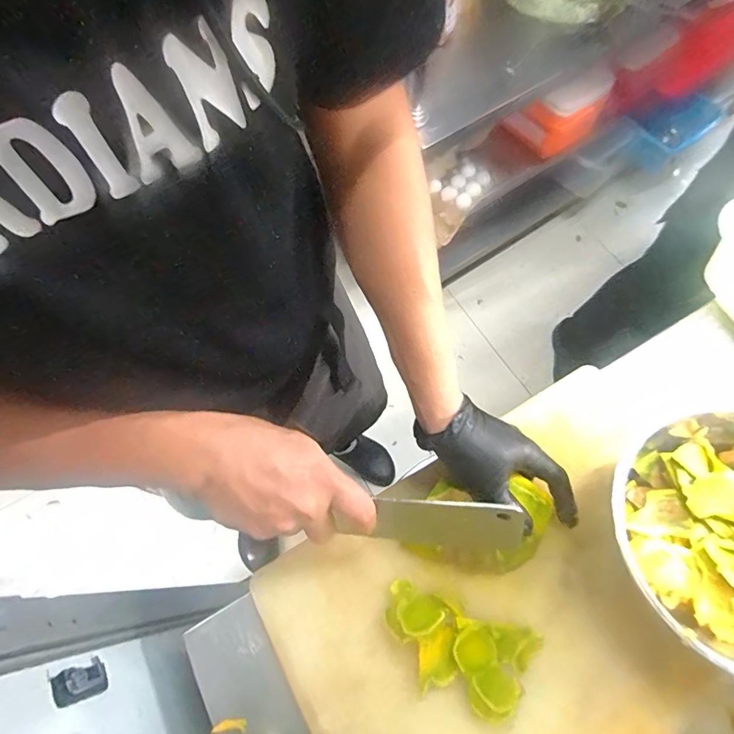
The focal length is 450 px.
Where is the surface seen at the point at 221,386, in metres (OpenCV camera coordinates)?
(-0.115, 0.015, 0.356)

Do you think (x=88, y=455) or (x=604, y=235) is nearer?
(x=88, y=455)

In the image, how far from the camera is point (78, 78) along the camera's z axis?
0.547 ft

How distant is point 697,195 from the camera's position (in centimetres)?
104.5

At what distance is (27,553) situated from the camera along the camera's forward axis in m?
0.439

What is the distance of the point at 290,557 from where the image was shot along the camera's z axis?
1.484 ft

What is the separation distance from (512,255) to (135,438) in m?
1.842

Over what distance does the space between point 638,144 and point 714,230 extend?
0.860 m

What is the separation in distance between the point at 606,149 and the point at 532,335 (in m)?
0.710

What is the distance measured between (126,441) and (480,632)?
1.147 feet

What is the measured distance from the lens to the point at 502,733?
1.299 feet

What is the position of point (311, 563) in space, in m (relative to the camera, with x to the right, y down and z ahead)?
(-0.056, 0.198, 0.453)

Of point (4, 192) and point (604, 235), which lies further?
point (604, 235)

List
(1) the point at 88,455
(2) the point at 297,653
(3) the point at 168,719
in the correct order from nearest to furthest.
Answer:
(1) the point at 88,455, (2) the point at 297,653, (3) the point at 168,719

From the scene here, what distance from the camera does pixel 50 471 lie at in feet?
1.008

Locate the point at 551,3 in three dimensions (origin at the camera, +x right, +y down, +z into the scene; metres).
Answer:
(0.422, -0.830, 1.029)

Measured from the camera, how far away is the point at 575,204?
5.820 ft

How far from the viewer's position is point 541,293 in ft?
6.061

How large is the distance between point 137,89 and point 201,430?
22.8 centimetres

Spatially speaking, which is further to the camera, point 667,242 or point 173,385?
point 667,242

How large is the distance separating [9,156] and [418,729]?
0.494 metres

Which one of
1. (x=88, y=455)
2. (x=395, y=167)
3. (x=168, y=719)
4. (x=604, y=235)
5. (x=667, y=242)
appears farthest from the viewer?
(x=604, y=235)

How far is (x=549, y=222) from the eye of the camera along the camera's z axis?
1.825 m
